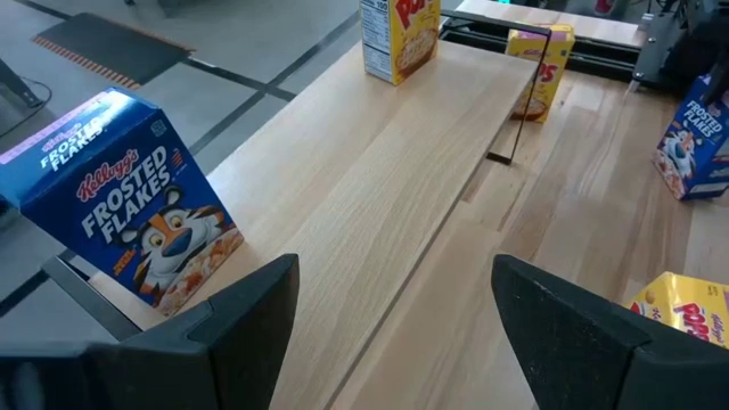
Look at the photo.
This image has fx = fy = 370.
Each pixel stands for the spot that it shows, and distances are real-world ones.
<question>How far is pixel (256, 371) located from pixel (71, 312)?</question>
<answer>1748 mm</answer>
<question>Depth to pixel (537, 152), please.</question>
<answer>497 mm</answer>
<question>Quick sanity check: pixel (436, 380) more than 200 mm out from the camera? Reply YES or NO.</question>
<answer>YES</answer>
<question>Pixel (436, 380) is how far from pixel (265, 189)?</question>
<answer>230 mm</answer>
<question>Distance, pixel (537, 152) to pixel (330, 108)?</question>
<answer>300 mm</answer>
<question>Is the separation between pixel (330, 108) and the camera under 100 mm? Reply YES or NO.</question>
<answer>NO</answer>
